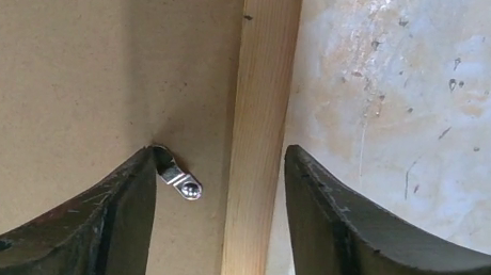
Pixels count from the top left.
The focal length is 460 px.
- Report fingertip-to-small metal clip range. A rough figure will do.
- 21 mm
